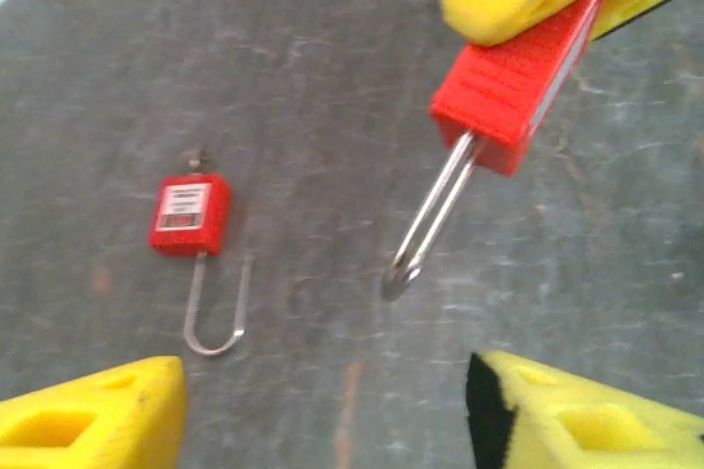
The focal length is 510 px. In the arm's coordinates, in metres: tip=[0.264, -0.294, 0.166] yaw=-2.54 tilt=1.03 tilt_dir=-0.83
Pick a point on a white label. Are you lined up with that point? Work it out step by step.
White label: at (184, 201)
Spot straight below the gripper: (411, 454)
Offset right in the image ~ -0.118 m
Offset up in the image ~ 0.134 m
Image right, in the arm's axes = (cos(yaw), sin(yaw)) = (cos(-2.54), sin(-2.54)) = (-0.824, -0.566)
Image up, in the arm's axes = (-sin(yaw), cos(yaw)) = (0.566, -0.824)
Move = offset right * image right + offset up * image up = -0.118 * (-0.824, -0.566) + 0.134 * (0.566, -0.824) = (0.173, -0.044) m
Target = tip + move = (0.264, -0.294) + (0.173, -0.044) = (0.437, -0.338) m
Distance to move = sqrt(0.173**2 + (-0.044)**2) = 0.179 m
Lined up (within 0.02 m)? 0.179 >= 0.02, so no
